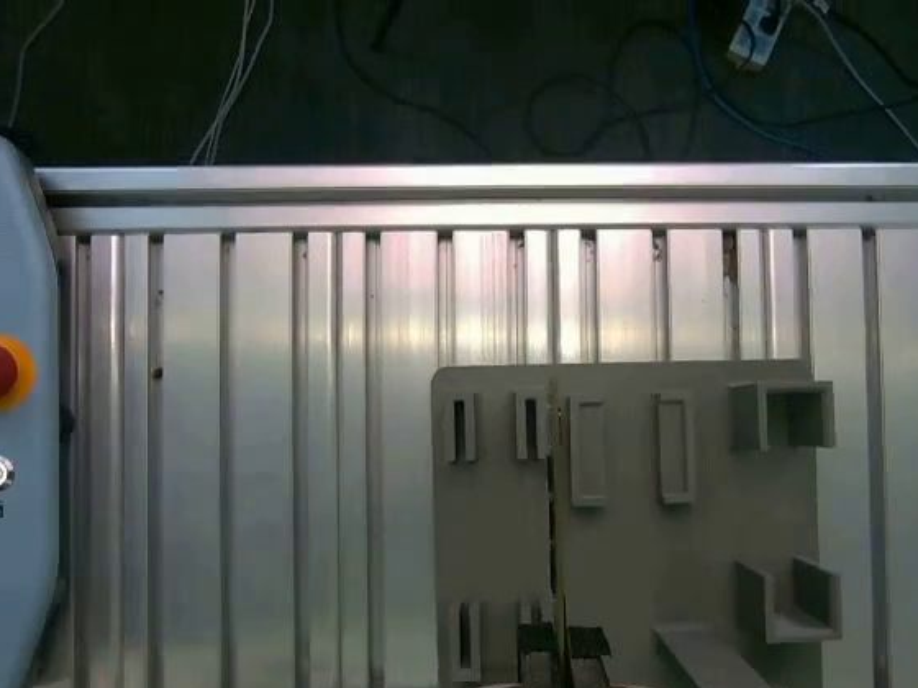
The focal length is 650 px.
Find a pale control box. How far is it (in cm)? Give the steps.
Location: (27, 493)
Edges: (27, 161), (27, 680)
Apparent size = 680 - 161 = 519 px
Actual size ≈ 26.7 cm
Distance from the camera = focal length × actual size / apparent size = 650 × 26.7 / 519 = 33.4 cm
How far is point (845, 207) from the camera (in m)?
0.363
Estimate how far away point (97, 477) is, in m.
0.350
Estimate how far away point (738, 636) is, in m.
0.347
